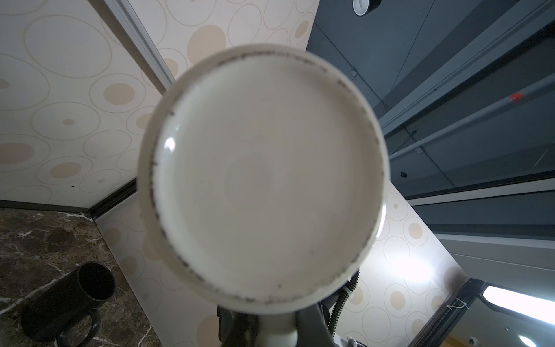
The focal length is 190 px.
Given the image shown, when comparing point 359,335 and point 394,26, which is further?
point 394,26

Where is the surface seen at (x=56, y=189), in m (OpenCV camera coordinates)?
(-0.580, 0.038, 0.515)

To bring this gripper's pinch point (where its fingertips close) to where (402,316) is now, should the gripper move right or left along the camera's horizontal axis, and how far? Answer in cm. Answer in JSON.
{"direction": "right", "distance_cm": 45.6}

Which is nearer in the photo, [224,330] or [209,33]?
[224,330]

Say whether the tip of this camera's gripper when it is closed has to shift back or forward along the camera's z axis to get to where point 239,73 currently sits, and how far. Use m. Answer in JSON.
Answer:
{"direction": "back", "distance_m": 0.039}

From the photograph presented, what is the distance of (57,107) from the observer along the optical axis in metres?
0.375

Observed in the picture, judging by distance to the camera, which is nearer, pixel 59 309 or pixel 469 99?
pixel 59 309

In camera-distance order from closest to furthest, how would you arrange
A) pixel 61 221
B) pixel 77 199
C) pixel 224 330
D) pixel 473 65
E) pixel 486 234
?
pixel 224 330, pixel 61 221, pixel 77 199, pixel 473 65, pixel 486 234

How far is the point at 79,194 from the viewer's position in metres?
0.577

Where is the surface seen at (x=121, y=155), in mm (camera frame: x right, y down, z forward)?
(-452, -52, 570)

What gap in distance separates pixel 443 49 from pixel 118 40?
270.9 centimetres

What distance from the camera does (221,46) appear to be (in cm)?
50.1

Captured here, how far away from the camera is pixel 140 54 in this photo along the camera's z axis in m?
0.364

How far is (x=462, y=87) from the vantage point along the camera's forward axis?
2.017 metres

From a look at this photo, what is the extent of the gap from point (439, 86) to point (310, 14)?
77.27 inches

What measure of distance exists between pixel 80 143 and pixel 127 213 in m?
0.314

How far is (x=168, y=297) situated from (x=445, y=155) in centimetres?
322.3

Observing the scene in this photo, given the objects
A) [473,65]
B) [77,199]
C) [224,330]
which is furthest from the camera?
[473,65]

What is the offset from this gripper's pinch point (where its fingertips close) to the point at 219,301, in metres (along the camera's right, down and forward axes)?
(-0.015, -0.017, -0.040)

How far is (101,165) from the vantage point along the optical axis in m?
0.552

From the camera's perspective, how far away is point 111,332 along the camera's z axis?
0.446 meters

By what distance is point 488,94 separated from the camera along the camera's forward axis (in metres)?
1.894

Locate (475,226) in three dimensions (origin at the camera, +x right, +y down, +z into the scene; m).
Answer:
(2.333, 0.565, 2.249)

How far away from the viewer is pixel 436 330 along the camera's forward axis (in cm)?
67.0

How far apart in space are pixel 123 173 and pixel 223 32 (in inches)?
20.37

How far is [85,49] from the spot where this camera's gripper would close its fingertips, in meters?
0.477

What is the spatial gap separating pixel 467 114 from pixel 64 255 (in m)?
3.181
